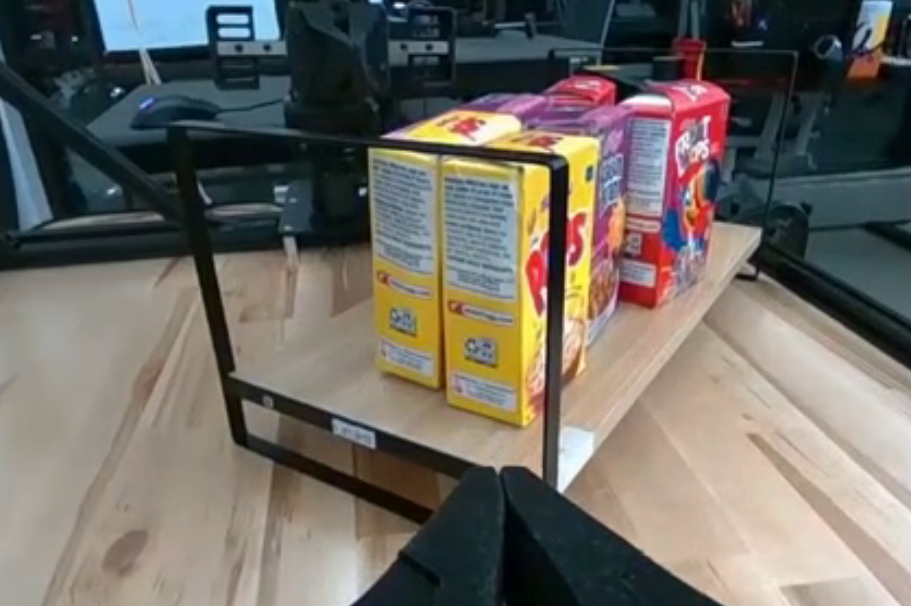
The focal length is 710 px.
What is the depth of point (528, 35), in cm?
124.1
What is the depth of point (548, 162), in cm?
25.9
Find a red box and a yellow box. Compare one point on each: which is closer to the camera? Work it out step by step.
Red box: pixel (683, 107), depth ≈ 39.3 cm
Yellow box: pixel (495, 190), depth ≈ 28.2 cm
Comparison: 28.2 < 39.3
Answer: yellow box
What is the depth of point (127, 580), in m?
0.316
